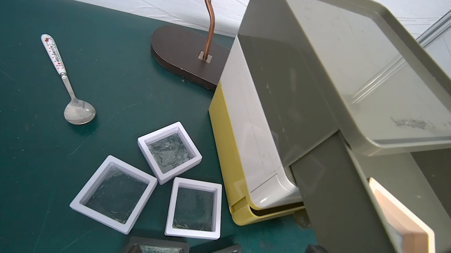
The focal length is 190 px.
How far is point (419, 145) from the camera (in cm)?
13.4
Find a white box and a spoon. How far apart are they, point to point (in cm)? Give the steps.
White box: pixel (113, 164), depth ≈ 24.3 cm
Spoon: pixel (79, 112), depth ≈ 25.8 cm
Difference across the image ≈ 8.5 cm
Depth difference = 25.8 - 24.3 = 1.5 cm
Straight-line distance = √(difference across the image² + depth difference²) = √(8.5² + 1.5²) = 8.6 cm
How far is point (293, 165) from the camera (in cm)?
16.1
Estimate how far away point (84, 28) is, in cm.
34.0
